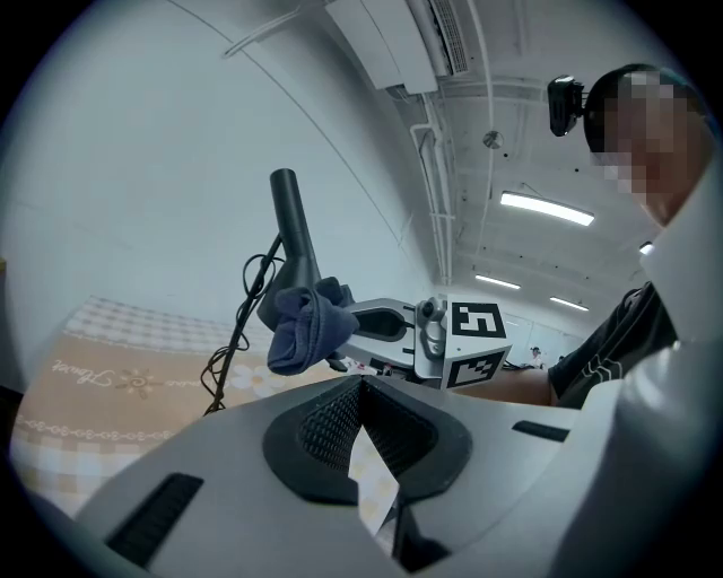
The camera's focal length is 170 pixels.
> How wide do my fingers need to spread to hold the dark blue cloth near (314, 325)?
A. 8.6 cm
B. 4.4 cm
A.
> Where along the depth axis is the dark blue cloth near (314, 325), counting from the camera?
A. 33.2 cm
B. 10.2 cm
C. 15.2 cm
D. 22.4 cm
C.
